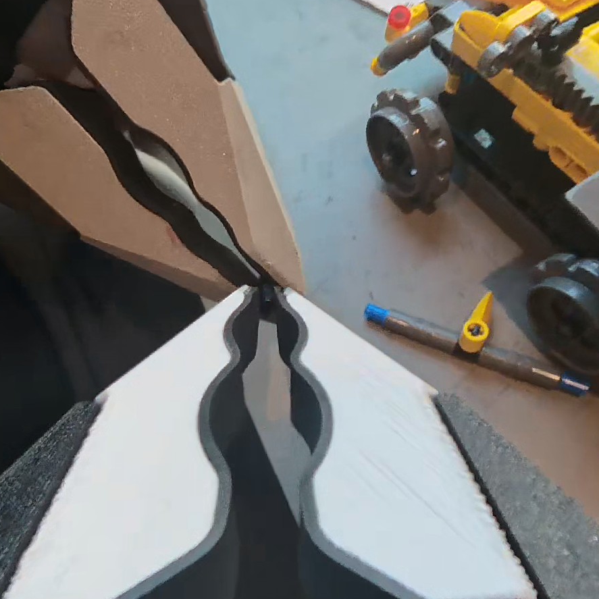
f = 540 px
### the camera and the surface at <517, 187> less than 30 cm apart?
yes

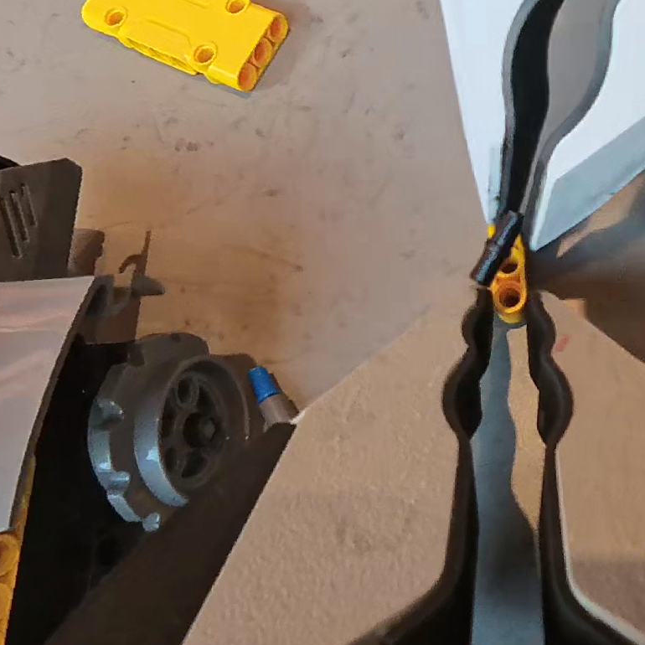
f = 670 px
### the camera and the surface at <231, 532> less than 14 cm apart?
yes

